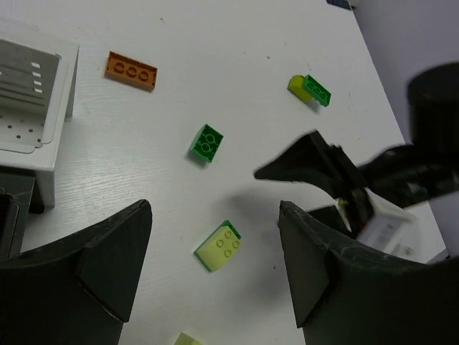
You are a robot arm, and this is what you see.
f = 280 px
Prompt: If the arm was aimed at the orange lego located at x=123, y=68 but stopped at the numbered dark green lego located at x=208, y=140, on which side of its target did it miss, left or right?
Response: Right.

Prompt: If you rotated the image a full 360 degrees, which side of the numbered dark green lego located at x=208, y=140 would the orange lego located at x=123, y=68 be on, left or right?
Response: Left.

